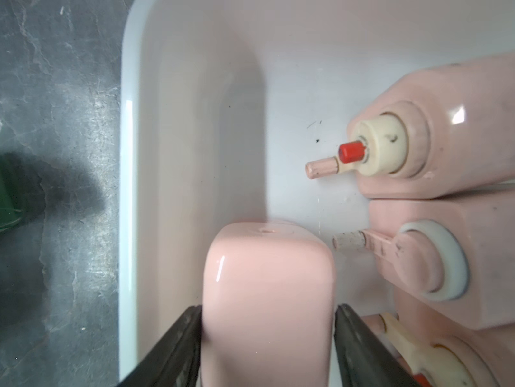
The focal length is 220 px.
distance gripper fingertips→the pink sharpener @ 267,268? 28mm.
